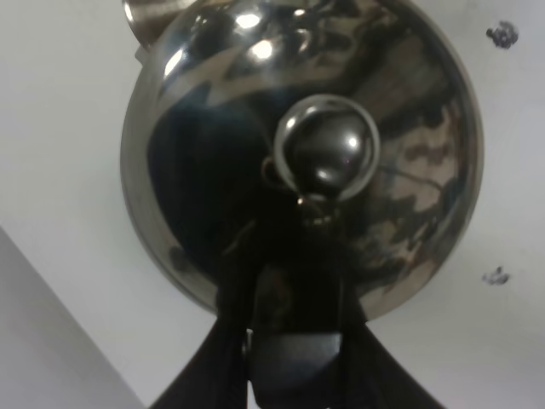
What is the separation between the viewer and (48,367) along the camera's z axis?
39.6 cm

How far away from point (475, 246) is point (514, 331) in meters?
0.042

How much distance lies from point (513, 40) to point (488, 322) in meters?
0.121

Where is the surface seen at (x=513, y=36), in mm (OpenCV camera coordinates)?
(81, -56, 176)

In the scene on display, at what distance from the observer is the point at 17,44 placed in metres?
0.295

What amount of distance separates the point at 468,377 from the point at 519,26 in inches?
6.38

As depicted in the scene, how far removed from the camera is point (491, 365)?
9.45 inches

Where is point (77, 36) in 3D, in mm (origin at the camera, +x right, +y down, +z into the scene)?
(-100, -85, 270)

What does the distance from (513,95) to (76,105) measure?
0.740ft

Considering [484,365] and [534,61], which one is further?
[484,365]

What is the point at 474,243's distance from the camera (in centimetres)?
21.8

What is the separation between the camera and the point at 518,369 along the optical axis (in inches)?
9.20

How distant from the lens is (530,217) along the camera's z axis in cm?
20.1

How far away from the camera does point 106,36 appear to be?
0.853 feet

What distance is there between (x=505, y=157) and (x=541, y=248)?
0.040 m

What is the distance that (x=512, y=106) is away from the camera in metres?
0.186

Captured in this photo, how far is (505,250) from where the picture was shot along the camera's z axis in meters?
0.212

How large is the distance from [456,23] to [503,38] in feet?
0.055

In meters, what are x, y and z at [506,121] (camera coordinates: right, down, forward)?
(0.085, -0.029, 0.189)
